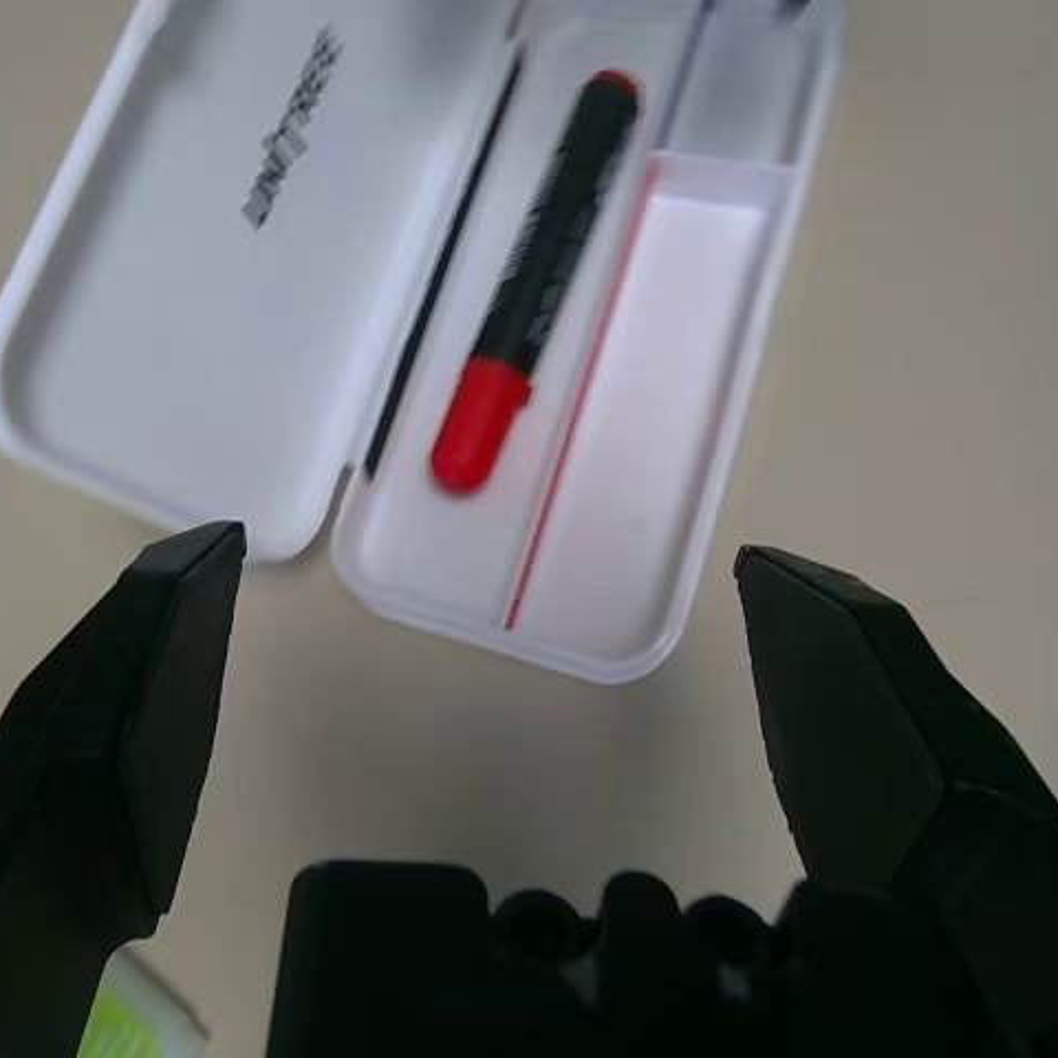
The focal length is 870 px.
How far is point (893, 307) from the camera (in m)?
0.209
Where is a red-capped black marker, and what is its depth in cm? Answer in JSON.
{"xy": [494, 386], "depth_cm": 21.1}
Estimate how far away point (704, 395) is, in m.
0.208
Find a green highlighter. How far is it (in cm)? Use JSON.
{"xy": [137, 1019], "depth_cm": 19.2}
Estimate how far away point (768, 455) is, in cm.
20.5
